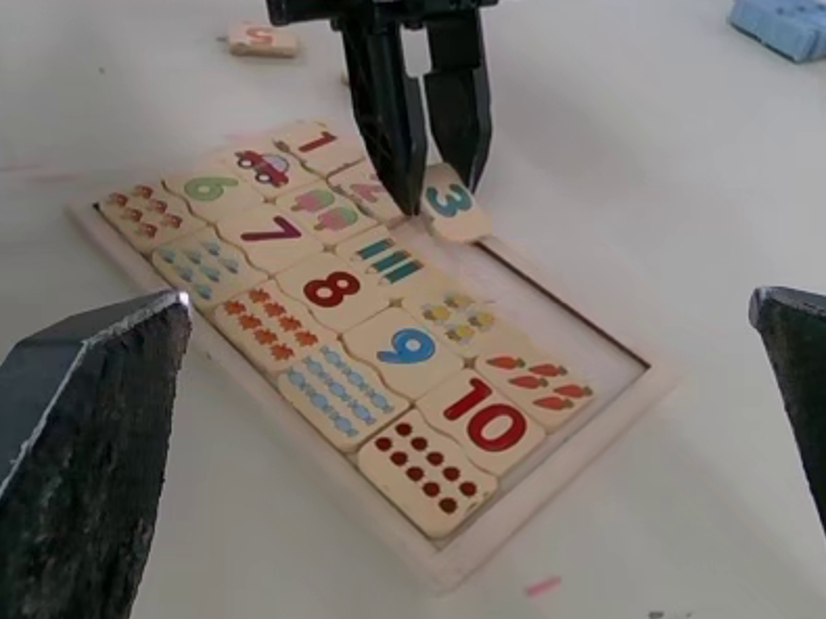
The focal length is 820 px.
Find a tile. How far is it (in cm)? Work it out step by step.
Location: (427, 477)
Endpoints: (380, 430), (469, 516)
Apparent size = sqrt((469 - 380)^2 + (516 - 430)^2) = 124 px
Physical size: about 3.6 cm
Depth = focal length * physical size / apparent size = 820 * 3.6 / 124 = 23.8 cm
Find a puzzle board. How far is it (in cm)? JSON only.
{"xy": [442, 390], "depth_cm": 26.5}
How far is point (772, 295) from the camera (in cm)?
10.0
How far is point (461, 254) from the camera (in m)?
0.321
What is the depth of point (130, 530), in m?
0.081
